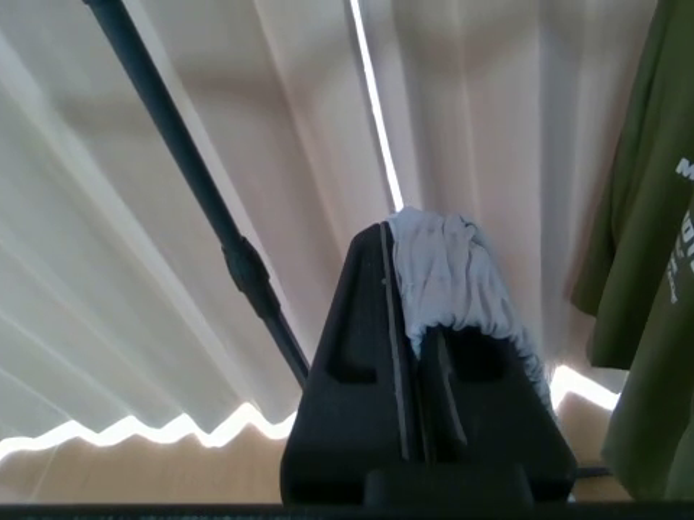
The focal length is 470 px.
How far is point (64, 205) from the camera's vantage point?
29.48 inches

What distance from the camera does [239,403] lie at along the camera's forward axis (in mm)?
1226

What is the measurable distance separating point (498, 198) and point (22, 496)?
145.0 cm

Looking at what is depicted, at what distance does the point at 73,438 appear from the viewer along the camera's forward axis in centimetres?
135.6

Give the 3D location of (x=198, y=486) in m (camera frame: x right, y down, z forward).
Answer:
(-0.371, 0.570, 1.185)

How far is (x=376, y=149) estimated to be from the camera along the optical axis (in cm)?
65.2

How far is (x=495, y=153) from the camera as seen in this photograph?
2.181 feet

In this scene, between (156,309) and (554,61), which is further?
(156,309)

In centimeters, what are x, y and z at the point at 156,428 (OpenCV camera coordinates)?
(-51.3, 45.7, 128.2)

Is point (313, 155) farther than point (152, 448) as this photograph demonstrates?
No

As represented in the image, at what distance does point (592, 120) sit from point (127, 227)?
27.92 inches

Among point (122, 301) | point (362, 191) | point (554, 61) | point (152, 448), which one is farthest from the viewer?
point (152, 448)

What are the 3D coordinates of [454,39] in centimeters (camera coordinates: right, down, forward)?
(13.1, -26.8, 56.3)

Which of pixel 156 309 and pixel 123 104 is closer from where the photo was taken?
pixel 123 104

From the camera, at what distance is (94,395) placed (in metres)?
1.17

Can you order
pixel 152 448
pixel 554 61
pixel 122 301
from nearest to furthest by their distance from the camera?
pixel 554 61 → pixel 122 301 → pixel 152 448

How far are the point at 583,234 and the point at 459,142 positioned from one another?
275mm

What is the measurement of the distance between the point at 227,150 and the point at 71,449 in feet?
3.80

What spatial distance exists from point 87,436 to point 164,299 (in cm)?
69.6

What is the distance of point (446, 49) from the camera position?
1.869 feet

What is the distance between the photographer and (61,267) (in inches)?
32.24

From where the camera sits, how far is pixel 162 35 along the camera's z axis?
0.54 m

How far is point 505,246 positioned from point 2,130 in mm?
758
